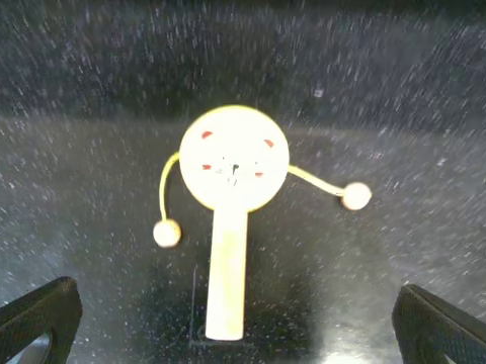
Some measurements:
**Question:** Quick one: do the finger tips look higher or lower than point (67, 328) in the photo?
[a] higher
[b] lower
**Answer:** [a]

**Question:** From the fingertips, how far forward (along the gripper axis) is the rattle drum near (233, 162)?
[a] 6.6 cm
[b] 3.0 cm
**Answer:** [a]

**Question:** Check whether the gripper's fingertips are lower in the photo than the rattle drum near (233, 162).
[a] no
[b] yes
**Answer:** [b]

